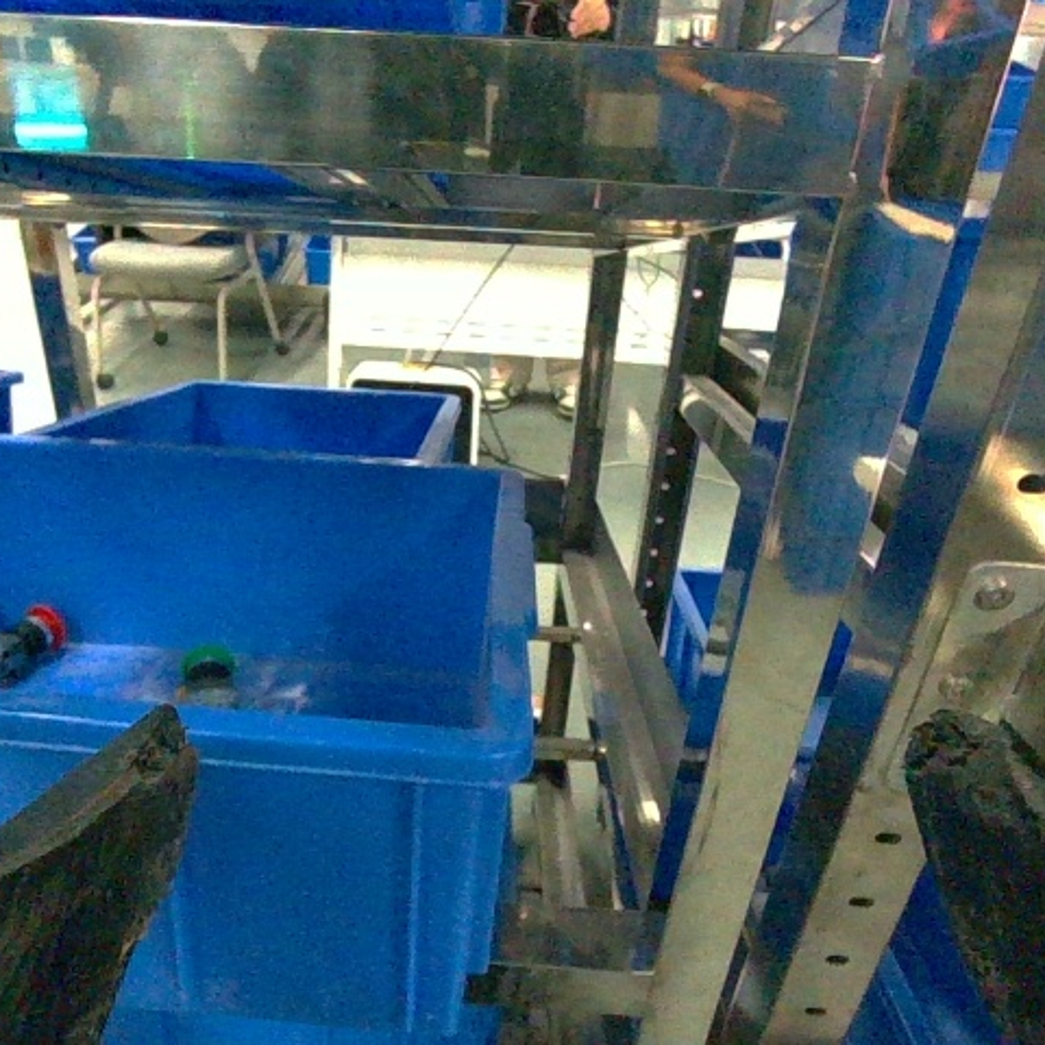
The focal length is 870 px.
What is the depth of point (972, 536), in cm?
35.2
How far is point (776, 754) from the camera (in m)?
0.370
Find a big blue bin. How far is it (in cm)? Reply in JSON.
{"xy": [355, 891], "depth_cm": 35.7}
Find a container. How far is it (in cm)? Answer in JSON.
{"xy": [284, 419], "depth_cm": 108.5}
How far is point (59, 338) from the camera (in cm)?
102.3
